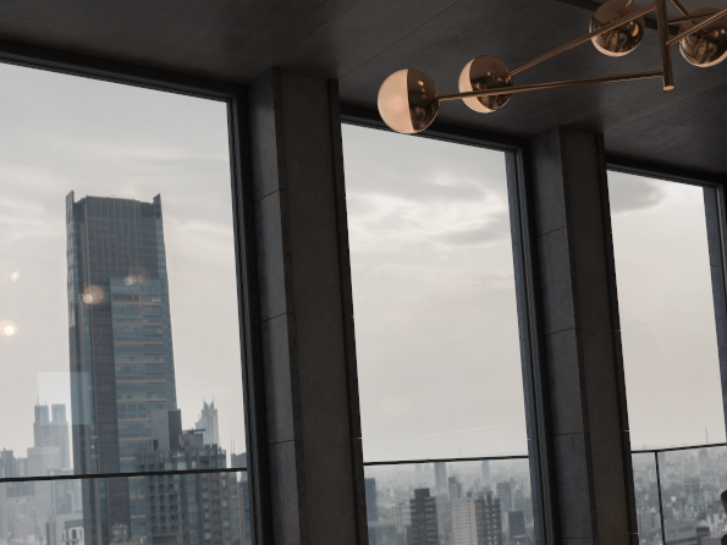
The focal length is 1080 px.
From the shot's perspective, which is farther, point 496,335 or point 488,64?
point 496,335

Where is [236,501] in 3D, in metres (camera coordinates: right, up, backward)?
(-0.61, -1.09, -5.08)

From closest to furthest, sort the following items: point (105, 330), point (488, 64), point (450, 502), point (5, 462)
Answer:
point (488, 64)
point (5, 462)
point (105, 330)
point (450, 502)

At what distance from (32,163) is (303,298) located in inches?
53.3

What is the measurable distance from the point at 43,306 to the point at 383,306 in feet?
5.99

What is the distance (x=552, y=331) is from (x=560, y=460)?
0.76 meters

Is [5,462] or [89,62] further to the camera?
[89,62]

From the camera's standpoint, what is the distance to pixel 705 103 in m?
6.23

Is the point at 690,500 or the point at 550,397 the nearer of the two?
the point at 550,397

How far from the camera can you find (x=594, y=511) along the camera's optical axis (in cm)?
598

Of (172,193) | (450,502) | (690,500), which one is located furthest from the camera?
(690,500)

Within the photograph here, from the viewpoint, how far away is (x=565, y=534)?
20.0ft

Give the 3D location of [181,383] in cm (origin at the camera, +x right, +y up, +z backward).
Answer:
(-85, -52, -506)

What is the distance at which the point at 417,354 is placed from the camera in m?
5.87

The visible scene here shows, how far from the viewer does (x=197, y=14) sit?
15.7ft

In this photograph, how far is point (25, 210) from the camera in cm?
483

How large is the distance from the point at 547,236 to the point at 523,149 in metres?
0.56

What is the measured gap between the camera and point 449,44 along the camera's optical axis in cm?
525

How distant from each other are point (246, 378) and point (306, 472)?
570mm

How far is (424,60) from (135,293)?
1798 millimetres

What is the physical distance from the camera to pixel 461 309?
6.12 meters

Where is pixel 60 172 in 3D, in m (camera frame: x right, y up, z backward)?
(-1.35, 0.44, -4.96)

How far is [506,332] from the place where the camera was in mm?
6279
